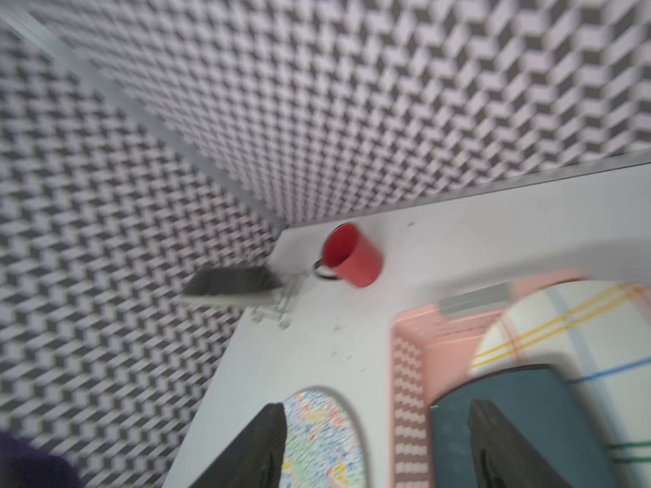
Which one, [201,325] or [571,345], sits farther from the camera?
[201,325]

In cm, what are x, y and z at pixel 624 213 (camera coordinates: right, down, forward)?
(36.0, -3.5, 29.2)

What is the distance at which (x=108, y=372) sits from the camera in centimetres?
58.8

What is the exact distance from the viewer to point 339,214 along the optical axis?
0.678m

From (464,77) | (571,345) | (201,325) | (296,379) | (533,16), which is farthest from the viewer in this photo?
(201,325)

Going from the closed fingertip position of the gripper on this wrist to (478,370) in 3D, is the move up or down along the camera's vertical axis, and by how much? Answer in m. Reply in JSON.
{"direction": "down", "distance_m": 0.070}

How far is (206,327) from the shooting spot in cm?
71.0

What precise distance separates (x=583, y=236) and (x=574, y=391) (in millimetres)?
212

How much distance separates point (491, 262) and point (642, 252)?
152 millimetres

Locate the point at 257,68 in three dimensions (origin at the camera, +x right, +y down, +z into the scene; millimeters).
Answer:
(-103, -257, 451)

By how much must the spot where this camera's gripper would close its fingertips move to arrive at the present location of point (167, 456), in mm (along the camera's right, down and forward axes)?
(-51, -3, -20)

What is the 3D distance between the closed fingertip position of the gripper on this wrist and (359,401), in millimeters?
341

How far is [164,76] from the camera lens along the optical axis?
0.557m

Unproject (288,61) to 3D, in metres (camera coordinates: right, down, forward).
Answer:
(-0.052, -0.251, 0.420)

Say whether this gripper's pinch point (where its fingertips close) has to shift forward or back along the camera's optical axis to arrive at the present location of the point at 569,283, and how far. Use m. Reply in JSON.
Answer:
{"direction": "forward", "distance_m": 0.123}

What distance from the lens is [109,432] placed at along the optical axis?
0.580 m

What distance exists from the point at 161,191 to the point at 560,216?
30.33 inches

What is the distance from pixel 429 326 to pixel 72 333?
0.650 meters

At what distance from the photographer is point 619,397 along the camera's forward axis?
6.47 inches

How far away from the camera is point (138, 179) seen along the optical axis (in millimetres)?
648

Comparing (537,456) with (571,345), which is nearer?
(537,456)

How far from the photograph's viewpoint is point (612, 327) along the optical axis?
0.180 m

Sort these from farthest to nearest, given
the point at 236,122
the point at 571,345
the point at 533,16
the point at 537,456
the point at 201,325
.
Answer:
the point at 201,325
the point at 236,122
the point at 533,16
the point at 571,345
the point at 537,456

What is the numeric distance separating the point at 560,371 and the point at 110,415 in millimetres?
759

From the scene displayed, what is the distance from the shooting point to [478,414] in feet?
0.252

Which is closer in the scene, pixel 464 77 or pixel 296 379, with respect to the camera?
pixel 464 77

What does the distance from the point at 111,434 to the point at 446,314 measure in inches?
27.16
